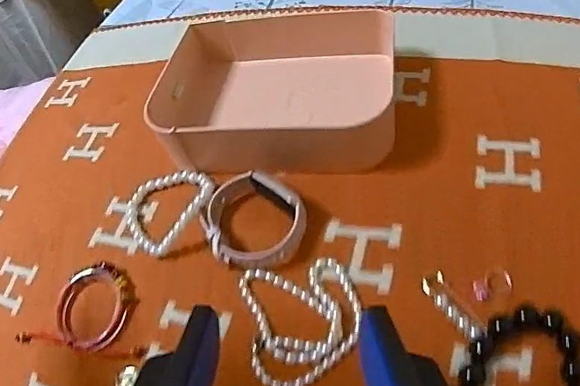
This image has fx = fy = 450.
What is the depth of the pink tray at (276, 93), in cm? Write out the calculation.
Physical size ≈ 18.5 cm
Edge pixels: (152, 90), (392, 90)
Size in the image = 392 - 152 = 240 px
Distance = focal length * physical size / size in the image = 450 * 18.5 / 240 = 34.7 cm
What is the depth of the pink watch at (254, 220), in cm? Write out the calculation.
Physical size ≈ 5.9 cm
Edge pixels: (232, 265), (275, 179)
Size in the image = sqrt((275 - 232)^2 + (265 - 179)^2) = 96 px
Distance = focal length * physical size / size in the image = 450 * 5.9 / 96 = 27.7 cm
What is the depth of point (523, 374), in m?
0.204
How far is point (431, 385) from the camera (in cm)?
8.1
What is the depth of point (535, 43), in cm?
33.8
